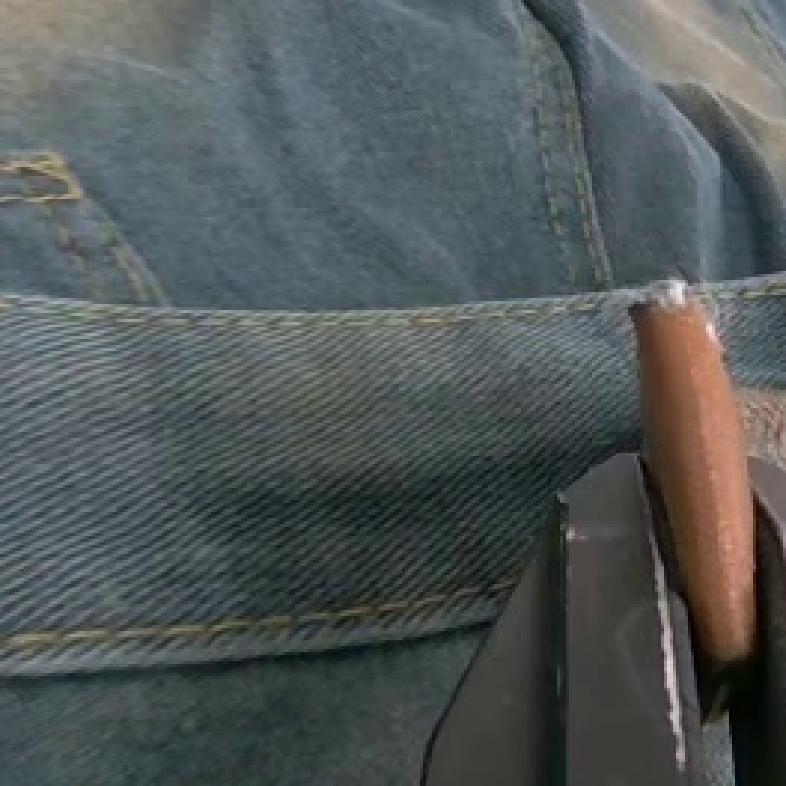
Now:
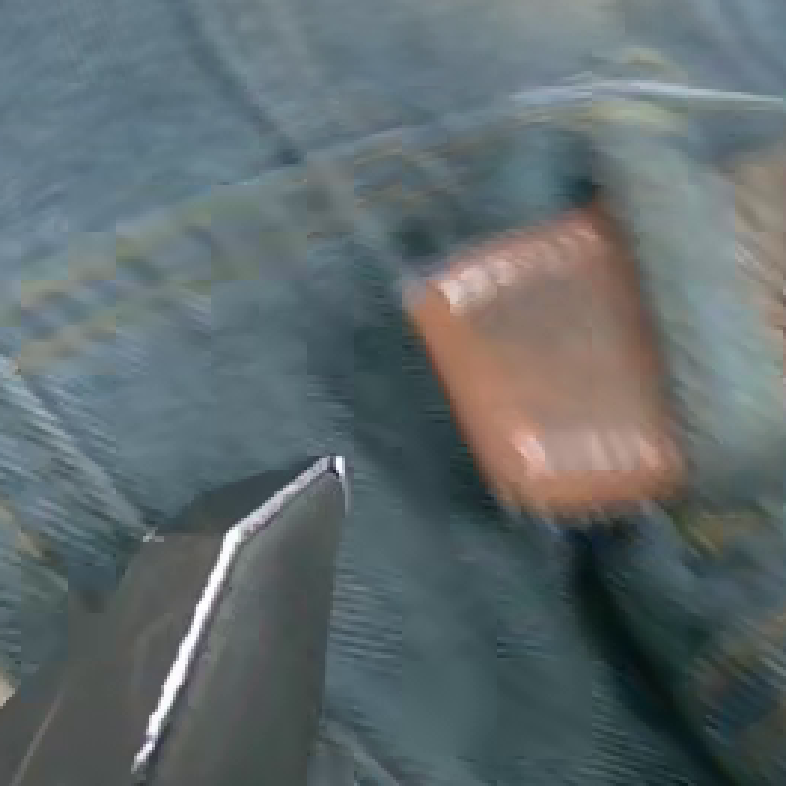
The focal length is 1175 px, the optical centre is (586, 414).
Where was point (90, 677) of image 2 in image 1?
on the gripper
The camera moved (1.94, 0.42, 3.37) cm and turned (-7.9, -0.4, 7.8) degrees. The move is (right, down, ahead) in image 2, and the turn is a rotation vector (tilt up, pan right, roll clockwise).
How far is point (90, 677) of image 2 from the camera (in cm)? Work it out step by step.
Same point in image 1: it moves with the camera, so can't triangulate
Depth by eye: about 6.8 cm
